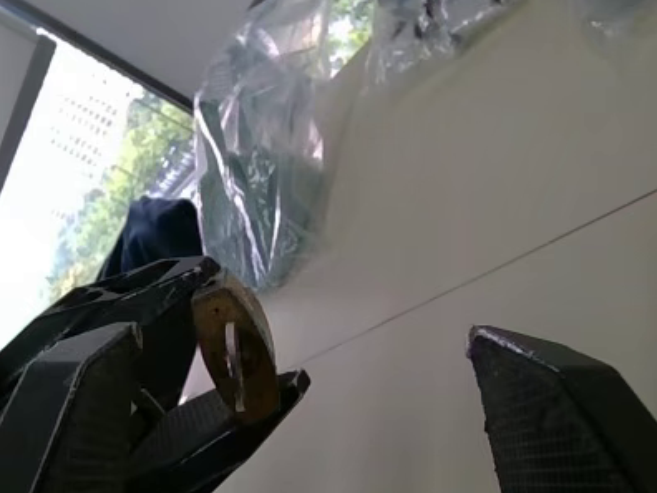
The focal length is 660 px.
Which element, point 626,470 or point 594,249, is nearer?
point 626,470

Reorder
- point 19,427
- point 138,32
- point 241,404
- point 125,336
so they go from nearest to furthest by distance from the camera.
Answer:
point 19,427
point 125,336
point 241,404
point 138,32

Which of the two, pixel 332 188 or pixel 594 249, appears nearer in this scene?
pixel 594 249

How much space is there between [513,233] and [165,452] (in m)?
0.23

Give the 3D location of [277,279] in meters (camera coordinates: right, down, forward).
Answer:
(-0.044, 0.029, 0.562)

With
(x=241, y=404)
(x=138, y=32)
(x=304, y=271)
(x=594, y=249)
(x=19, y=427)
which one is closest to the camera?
(x=19, y=427)

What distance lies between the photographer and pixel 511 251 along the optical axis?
32.6 centimetres

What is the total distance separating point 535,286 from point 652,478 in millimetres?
243

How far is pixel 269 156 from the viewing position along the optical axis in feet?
1.97

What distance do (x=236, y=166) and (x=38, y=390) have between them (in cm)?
54.3

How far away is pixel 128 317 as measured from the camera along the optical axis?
0.13 metres

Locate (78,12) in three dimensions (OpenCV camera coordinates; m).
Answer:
(-0.358, -0.336, 0.933)

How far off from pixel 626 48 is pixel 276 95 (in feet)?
1.16

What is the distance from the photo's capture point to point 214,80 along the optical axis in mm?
654

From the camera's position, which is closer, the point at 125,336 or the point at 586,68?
the point at 125,336

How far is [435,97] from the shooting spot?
486mm

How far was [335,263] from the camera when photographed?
50.2 cm

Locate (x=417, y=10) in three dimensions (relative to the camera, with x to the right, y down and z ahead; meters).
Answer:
(0.065, -0.176, 0.519)

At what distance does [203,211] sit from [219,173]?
55 mm

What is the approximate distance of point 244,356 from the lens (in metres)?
0.12

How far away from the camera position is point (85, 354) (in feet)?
0.26

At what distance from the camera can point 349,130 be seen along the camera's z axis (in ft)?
1.95
